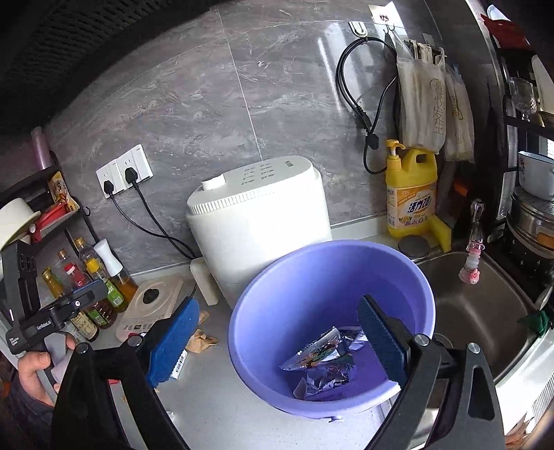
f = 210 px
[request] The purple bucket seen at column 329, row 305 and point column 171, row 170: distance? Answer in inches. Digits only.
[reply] 17.0
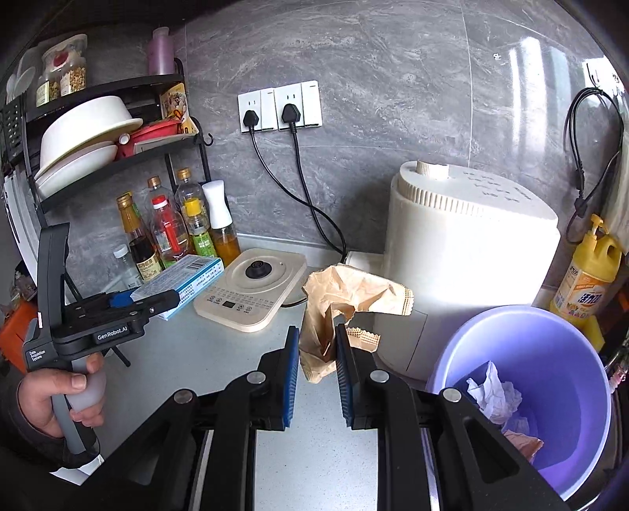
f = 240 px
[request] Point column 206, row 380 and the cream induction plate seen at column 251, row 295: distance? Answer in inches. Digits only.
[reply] 7.1
